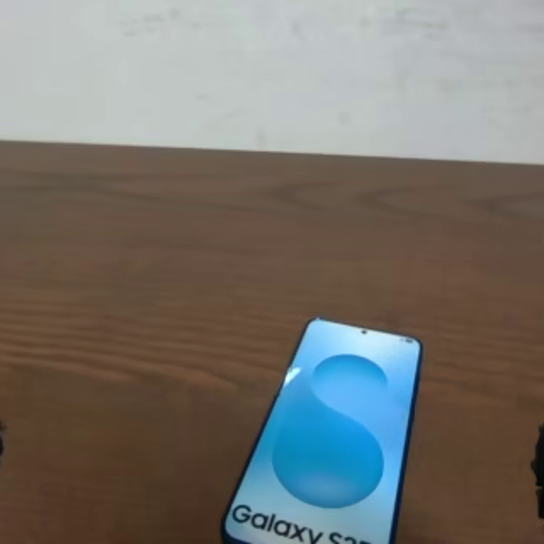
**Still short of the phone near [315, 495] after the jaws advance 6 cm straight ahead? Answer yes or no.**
yes

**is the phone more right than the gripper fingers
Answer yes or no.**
yes

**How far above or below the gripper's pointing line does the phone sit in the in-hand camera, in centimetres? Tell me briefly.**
Go 14.8 cm down.

